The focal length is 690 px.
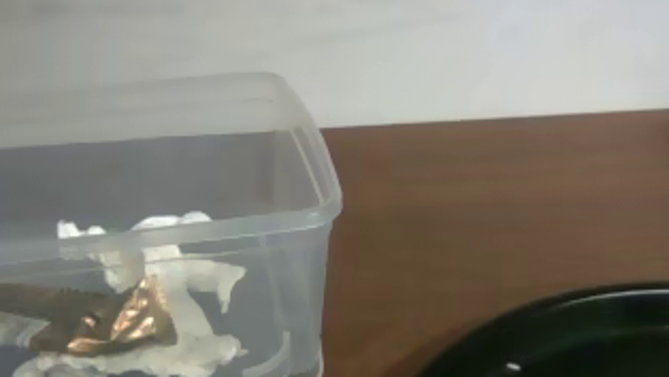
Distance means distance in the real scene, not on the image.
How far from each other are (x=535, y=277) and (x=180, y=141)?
0.783 feet

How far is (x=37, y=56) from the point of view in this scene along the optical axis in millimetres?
568

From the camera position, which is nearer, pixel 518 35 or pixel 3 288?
pixel 3 288

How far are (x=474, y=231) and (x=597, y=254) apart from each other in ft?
0.25

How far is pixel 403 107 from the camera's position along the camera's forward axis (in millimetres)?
635

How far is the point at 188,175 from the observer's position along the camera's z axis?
462 millimetres

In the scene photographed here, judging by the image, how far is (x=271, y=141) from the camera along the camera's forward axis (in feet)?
1.45

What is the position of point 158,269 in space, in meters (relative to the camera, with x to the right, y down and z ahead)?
(-0.074, 0.034, 0.283)

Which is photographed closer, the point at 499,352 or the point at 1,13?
the point at 499,352

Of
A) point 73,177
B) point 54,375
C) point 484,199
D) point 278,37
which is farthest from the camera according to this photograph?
point 278,37

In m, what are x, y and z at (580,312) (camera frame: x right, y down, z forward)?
(0.128, 0.065, 0.376)

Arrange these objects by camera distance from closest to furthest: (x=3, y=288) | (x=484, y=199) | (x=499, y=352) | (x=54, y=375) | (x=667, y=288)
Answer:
(x=3, y=288) < (x=54, y=375) < (x=499, y=352) < (x=667, y=288) < (x=484, y=199)

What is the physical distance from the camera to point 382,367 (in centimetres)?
35.7

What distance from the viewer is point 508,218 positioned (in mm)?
494

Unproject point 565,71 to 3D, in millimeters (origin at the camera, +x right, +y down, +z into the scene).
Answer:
(200, -102, 639)

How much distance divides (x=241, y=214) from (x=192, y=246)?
20.1 cm

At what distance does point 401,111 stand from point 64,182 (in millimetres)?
308

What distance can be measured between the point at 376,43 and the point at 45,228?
31.3 centimetres

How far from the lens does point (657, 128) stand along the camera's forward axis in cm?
62.8

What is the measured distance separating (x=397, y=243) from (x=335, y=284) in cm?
6.1

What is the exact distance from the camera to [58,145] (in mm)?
446

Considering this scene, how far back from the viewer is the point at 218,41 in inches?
23.03

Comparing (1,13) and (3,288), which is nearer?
(3,288)
